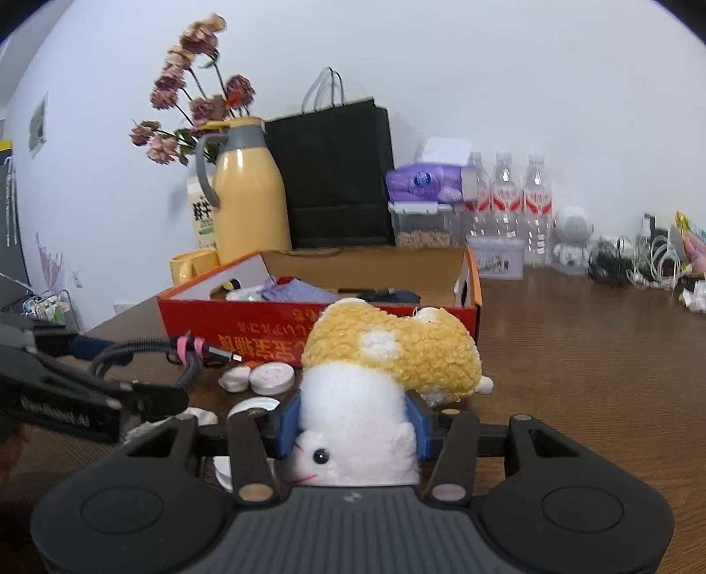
[request] How far away does the surface at 590,288 sit from the point where this was shot? Measure in millimetres.
[reply] 445 mm.
[request] How far does the camera sit from the surface at 130,378? Measure in millimetres.
[reply] 298 mm.
[request] Estimate the real-world distance between the fuzzy plush hamster @ 380,380 and the surface at 130,378. Measure in millimetres.
[reply] 310 mm.
[request] Estimate depth: the fuzzy plush hamster @ 380,380. Measure in millimetres.
[reply] 130 mm.
[request] What's the straight distance from the surface at 598,311 over to the surface at 606,359? Measure in millimetres.
[reply] 143 mm.
